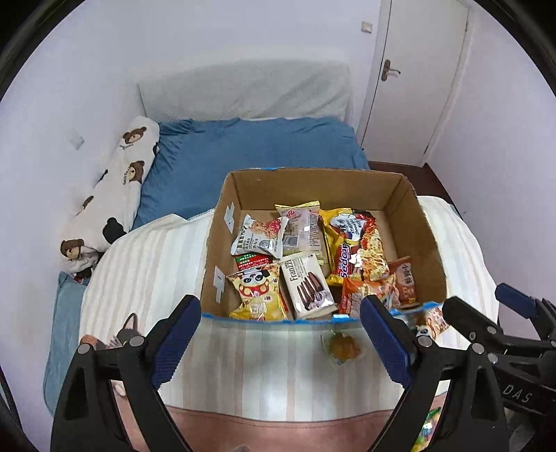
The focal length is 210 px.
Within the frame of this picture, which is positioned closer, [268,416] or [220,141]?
[268,416]

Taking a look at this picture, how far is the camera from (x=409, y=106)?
118.9 centimetres

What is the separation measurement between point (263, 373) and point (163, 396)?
0.579 ft

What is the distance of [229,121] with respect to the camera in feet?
4.103

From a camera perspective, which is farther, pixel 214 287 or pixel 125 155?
pixel 125 155

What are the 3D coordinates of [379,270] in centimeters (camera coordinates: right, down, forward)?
(16.8, 5.5, 31.8)

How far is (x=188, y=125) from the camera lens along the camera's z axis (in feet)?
4.016

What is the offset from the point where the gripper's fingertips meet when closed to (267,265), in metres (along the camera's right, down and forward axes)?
(-0.014, 0.010, 0.203)

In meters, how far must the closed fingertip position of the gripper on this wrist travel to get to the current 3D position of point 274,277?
0.191

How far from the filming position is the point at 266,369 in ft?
0.881

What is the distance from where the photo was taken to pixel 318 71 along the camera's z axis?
1.000 m

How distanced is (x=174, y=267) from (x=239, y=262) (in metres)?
0.122

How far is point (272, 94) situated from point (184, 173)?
0.744m

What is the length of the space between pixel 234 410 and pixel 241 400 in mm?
21

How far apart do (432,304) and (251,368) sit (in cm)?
28.0

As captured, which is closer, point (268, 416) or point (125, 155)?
point (268, 416)

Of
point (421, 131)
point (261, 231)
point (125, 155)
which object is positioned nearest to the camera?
point (261, 231)

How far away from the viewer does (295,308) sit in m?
0.306

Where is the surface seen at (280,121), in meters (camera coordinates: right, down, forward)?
(0.024, -0.740, 1.235)

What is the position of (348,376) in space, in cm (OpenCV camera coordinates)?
(10.6, 20.6, 25.2)

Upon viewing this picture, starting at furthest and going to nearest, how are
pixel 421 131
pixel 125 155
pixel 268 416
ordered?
pixel 421 131
pixel 125 155
pixel 268 416

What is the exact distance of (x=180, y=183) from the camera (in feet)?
3.182

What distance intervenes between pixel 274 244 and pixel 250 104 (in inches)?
48.19

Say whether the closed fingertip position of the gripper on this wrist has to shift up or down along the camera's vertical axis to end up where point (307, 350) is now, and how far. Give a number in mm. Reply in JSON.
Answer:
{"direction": "down", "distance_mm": 132}

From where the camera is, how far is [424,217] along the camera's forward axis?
0.924 ft

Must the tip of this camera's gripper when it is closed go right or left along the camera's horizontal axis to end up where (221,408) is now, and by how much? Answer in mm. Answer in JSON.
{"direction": "left", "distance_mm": 81}

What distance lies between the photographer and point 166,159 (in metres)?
1.069
